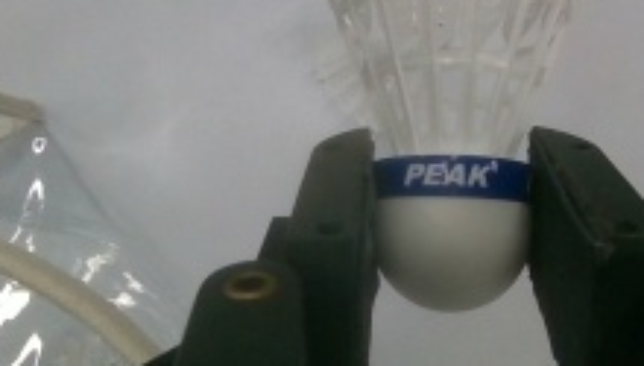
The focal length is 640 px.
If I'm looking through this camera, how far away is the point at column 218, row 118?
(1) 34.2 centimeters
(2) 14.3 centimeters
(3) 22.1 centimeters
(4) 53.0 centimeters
(1) 34.2 centimeters
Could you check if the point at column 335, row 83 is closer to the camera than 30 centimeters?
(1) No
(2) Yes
(1) No
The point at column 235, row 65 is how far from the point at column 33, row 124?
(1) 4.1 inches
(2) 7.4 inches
(1) 4.1 inches
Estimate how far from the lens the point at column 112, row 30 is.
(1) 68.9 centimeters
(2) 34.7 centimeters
(2) 34.7 centimeters
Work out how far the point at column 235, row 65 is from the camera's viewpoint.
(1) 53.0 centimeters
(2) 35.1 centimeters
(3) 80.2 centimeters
(2) 35.1 centimeters
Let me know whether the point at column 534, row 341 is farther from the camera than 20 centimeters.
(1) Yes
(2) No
(1) Yes
